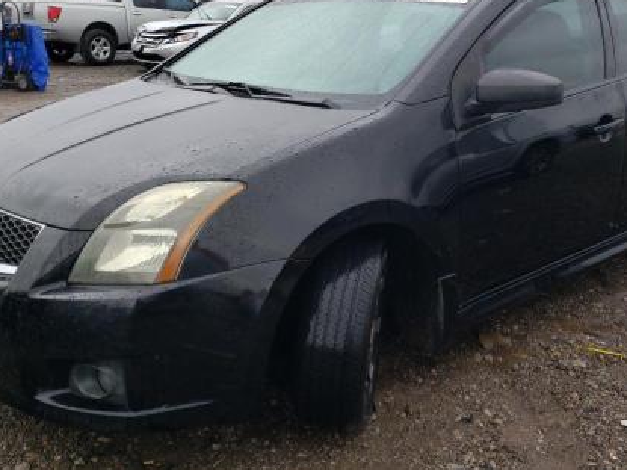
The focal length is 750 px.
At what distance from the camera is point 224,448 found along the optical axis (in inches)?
99.9

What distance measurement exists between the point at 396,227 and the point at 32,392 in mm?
1223

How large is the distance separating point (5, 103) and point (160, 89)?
8063 mm

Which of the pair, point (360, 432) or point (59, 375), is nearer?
point (59, 375)

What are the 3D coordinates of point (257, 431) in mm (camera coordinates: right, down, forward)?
(-193, 677, 2626)

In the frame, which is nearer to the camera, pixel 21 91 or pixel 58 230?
pixel 58 230

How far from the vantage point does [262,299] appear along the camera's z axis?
217 centimetres

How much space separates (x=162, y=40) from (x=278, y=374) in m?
12.0

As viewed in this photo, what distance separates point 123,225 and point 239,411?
66 centimetres

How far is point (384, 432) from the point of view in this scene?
263 cm

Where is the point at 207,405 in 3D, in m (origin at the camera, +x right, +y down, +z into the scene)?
(-0.31, 0.50, 2.22)

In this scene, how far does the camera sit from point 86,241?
210cm

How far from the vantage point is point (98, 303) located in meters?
2.05

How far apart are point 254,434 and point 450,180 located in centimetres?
111

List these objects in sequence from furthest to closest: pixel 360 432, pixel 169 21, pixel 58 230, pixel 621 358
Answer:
pixel 169 21, pixel 621 358, pixel 360 432, pixel 58 230

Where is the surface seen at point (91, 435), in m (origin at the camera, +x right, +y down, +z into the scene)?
(-0.76, 0.69, 2.60)

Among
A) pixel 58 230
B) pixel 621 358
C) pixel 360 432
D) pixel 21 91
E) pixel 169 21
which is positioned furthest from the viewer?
pixel 169 21

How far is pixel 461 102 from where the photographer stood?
266 centimetres

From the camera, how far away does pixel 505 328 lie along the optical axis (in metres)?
3.42

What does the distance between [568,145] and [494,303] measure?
72cm

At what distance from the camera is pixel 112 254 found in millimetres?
2093

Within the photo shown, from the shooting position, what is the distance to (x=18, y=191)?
2296 millimetres

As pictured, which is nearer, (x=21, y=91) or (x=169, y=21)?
(x=21, y=91)
